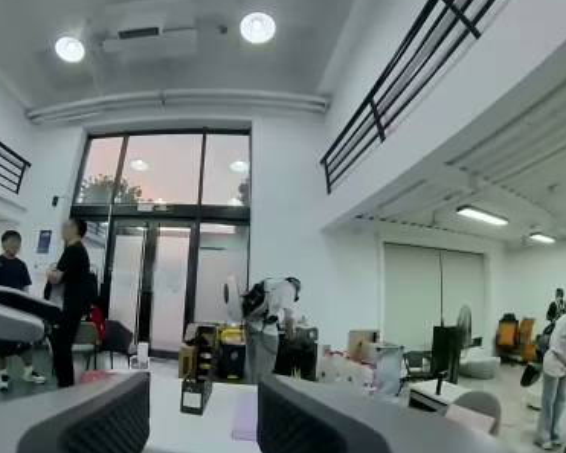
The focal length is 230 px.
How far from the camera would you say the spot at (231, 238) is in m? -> 4.09 m
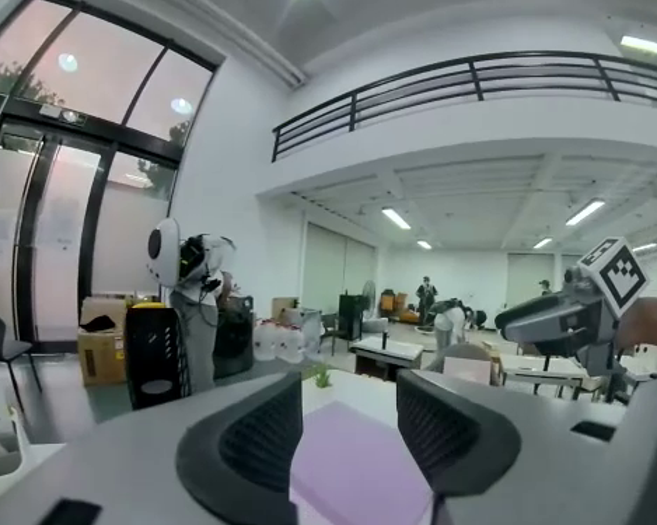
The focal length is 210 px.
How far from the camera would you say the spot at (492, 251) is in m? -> 4.96 m
